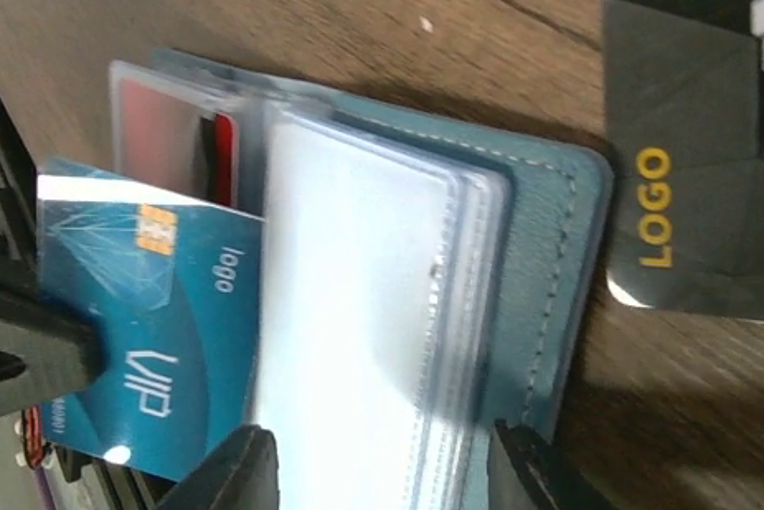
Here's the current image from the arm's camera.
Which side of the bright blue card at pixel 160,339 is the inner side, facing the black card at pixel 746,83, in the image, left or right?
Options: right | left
right

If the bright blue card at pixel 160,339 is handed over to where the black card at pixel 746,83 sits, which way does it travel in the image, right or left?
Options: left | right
right

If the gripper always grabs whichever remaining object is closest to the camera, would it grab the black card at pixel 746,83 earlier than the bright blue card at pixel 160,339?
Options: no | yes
yes

